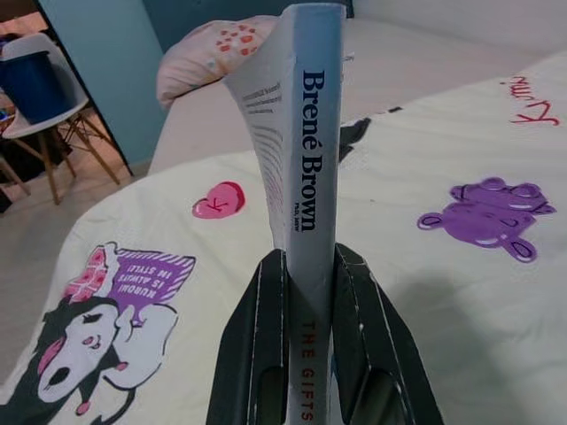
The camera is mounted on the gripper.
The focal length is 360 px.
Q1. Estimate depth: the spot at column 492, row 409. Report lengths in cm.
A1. It's about 21.1 cm away.

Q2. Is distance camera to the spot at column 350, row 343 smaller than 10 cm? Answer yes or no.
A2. Yes.

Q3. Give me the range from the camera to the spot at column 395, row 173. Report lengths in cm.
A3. I'd say 44.1 cm.

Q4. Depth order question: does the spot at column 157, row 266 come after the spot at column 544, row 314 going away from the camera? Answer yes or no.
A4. Yes.

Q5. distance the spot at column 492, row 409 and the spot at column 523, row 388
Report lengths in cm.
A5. Approximately 2.5 cm.

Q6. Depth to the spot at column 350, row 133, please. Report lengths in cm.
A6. Looks like 55.2 cm.

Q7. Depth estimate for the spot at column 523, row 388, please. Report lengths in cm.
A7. The camera is 21.8 cm from the spot at column 523, row 388.

